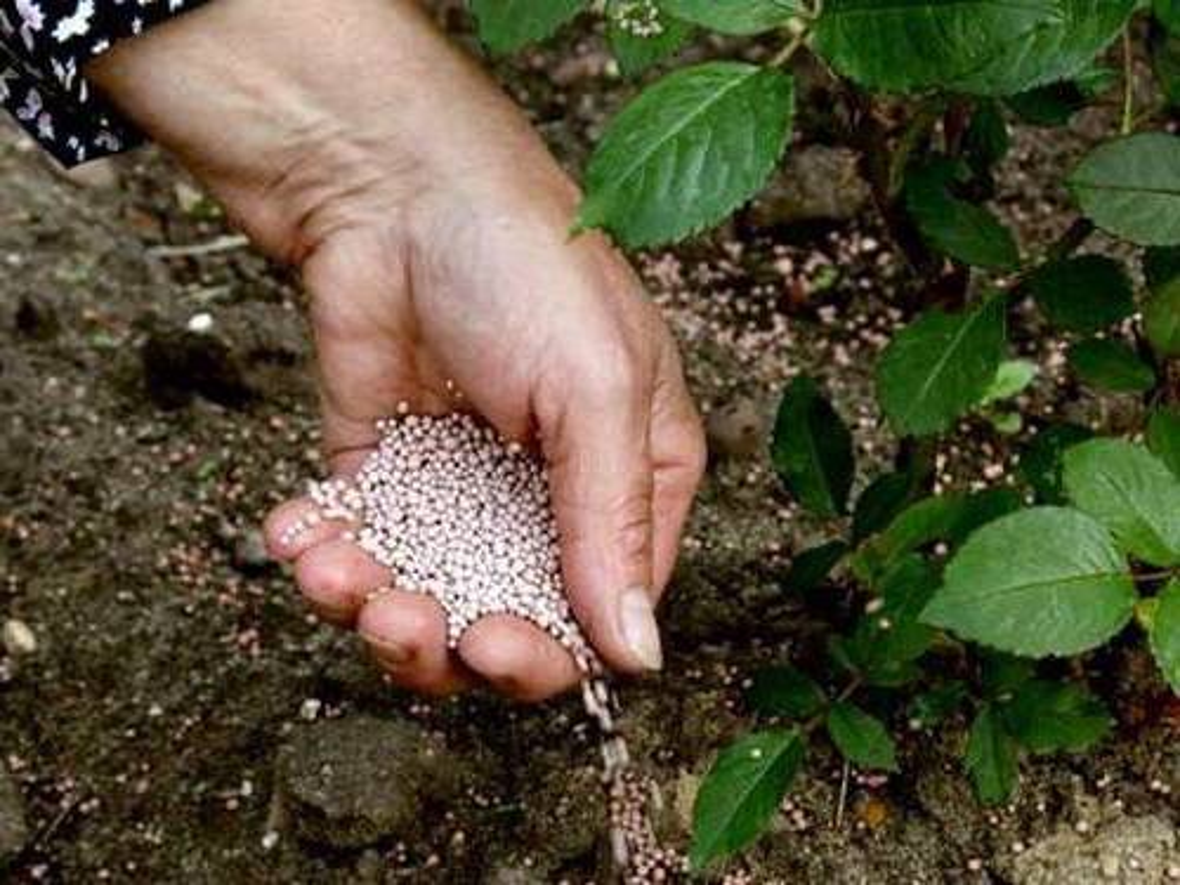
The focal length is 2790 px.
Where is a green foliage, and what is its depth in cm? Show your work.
Pixel: (687, 152)
Edge pixels: (581, 227), (789, 79)
Apparent span = sqrt((789 - 581)**2 + (227 - 79)**2) = 255 px
Real span ~ 4.8 cm
Distance from the camera = focal length * real span / apparent span = 2790 * 4.8 / 255 = 52.5 cm
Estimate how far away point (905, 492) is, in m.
0.660
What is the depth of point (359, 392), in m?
0.710
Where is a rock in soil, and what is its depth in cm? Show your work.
Pixel: (362, 779)
Edge pixels: (279, 789), (456, 768)
Apparent span = sqrt((456 - 279)**2 + (789 - 768)**2) = 178 px
Real span ~ 4.5 cm
Distance from the camera = focal length * real span / apparent span = 2790 * 4.5 / 178 = 70.5 cm
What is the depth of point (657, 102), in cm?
52.8
